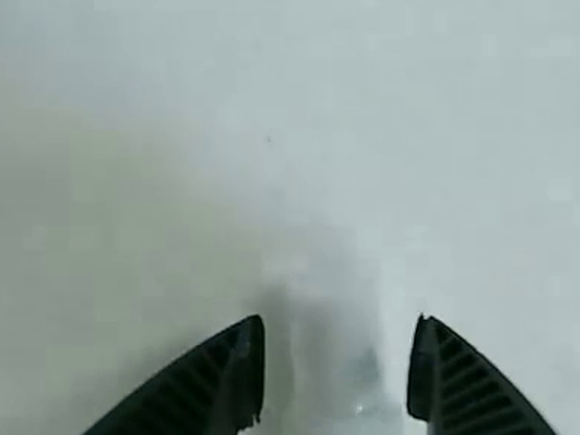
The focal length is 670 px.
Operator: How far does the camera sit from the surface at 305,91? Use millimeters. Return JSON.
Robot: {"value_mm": 160}
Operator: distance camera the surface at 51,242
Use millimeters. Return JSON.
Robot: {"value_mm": 148}
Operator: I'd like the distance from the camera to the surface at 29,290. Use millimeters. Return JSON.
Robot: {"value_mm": 148}
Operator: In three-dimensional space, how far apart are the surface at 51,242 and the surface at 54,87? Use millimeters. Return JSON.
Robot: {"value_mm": 33}
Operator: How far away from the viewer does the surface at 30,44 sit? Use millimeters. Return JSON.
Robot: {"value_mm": 147}
